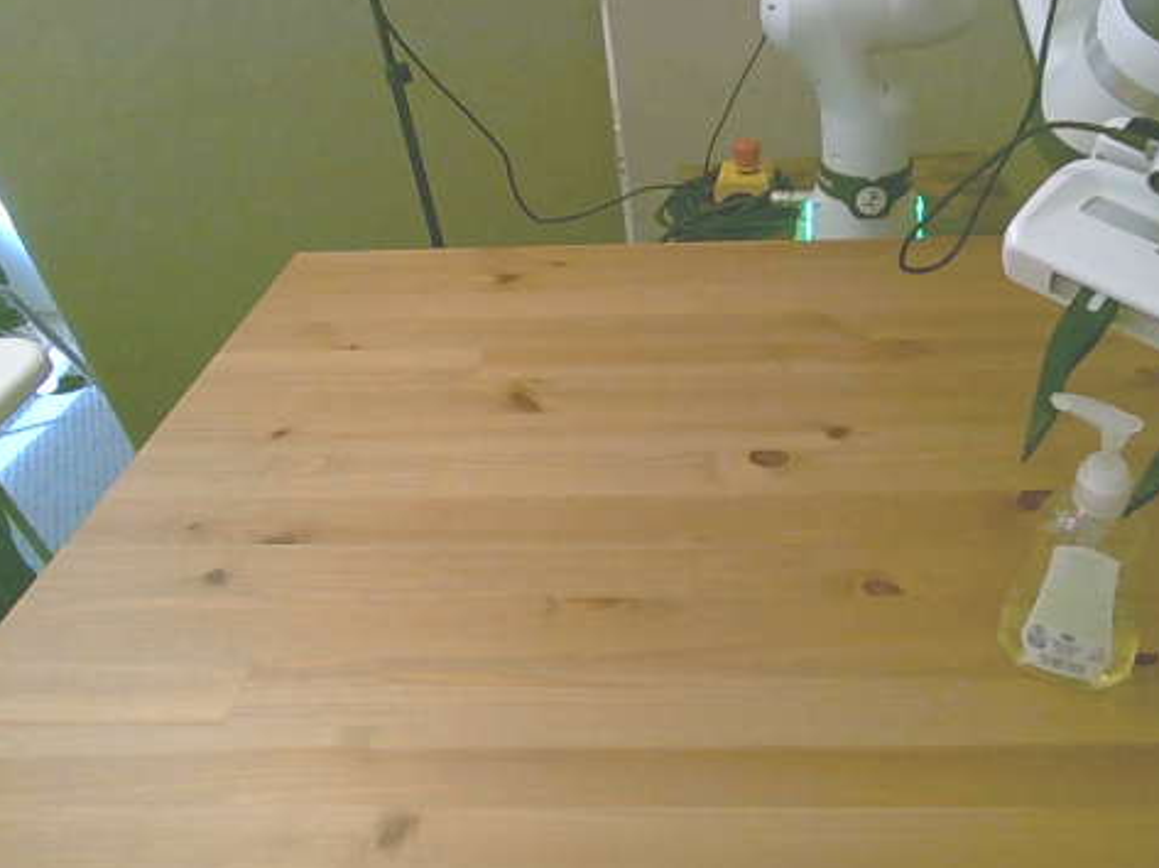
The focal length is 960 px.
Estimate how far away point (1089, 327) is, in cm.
50.4
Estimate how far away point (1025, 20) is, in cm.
68.6
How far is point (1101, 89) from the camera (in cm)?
57.9
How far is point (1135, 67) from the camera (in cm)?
54.9
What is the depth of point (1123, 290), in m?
0.504
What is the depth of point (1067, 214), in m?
0.536
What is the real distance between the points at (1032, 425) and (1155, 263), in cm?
11.4
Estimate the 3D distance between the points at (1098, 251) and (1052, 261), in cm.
2.5
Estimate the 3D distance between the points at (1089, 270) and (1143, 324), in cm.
4.4
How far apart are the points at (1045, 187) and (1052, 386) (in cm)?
12.2
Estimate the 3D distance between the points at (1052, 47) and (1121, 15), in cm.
12.8
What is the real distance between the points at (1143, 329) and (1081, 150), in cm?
15.4
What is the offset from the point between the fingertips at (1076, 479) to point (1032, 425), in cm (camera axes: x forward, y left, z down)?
0.8, 1.9, -2.6
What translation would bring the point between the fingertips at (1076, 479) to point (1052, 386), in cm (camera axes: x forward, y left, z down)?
1.7, 0.6, -4.5
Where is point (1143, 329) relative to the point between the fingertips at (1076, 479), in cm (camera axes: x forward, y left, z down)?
4.9, -5.4, -7.3
